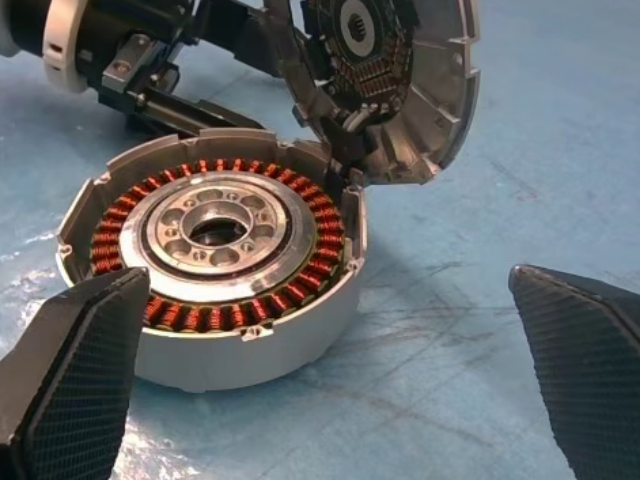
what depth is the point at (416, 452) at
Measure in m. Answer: Looks like 0.149m.
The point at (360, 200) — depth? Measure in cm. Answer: About 17.0cm.
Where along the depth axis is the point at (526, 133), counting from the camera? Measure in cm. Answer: About 26.2cm.
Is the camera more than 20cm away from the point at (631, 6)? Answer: yes
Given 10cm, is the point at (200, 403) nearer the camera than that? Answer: no
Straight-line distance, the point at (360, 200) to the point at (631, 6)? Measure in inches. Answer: ~12.4in
